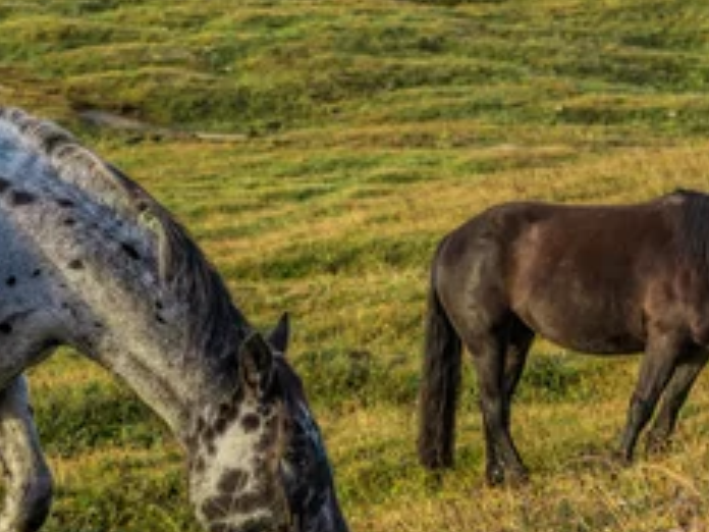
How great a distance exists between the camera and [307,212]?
1376 inches

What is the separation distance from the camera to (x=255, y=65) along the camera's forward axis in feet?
181

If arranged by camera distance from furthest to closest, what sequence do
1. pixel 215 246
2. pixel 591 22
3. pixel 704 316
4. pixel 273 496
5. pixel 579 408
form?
pixel 591 22, pixel 215 246, pixel 579 408, pixel 704 316, pixel 273 496

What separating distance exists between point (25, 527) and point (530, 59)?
157 feet

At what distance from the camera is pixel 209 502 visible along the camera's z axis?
33.9 feet

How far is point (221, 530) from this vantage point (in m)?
10.4

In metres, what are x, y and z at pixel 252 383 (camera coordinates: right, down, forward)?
(-0.66, 0.75, 10.40)

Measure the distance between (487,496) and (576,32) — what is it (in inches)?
1968

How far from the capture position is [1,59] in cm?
5647

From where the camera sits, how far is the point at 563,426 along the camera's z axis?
18887 millimetres

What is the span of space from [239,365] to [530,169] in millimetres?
28474

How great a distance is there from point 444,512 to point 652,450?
3024mm

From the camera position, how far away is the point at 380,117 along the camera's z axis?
49.2m

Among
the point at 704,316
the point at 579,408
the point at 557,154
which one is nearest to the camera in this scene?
the point at 704,316

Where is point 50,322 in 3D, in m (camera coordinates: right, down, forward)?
(-1.96, 0.36, 10.37)

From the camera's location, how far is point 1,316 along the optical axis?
10202 millimetres

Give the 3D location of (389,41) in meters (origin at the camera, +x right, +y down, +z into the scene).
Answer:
(1.19, -7.93, 58.46)

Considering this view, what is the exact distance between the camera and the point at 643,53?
59.1 meters

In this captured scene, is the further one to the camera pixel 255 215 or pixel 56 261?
pixel 255 215

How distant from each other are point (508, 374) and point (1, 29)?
45.5 m

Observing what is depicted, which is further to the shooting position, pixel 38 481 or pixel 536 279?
pixel 536 279

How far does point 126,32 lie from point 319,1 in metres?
9.65
